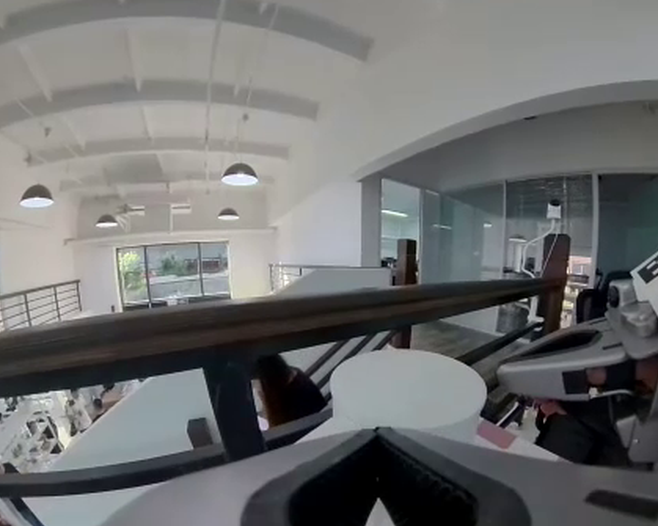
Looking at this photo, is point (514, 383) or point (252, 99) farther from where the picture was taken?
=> I think point (252, 99).
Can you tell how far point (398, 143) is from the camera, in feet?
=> Point (398, 143) sits about 7.3 ft away.
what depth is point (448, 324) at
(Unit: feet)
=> I'd estimate 12.7 ft.
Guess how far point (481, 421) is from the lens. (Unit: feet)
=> Its depth is about 1.2 ft.
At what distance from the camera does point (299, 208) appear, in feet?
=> I'd estimate 17.1 ft.
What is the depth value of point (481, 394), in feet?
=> Maybe 0.5 ft.
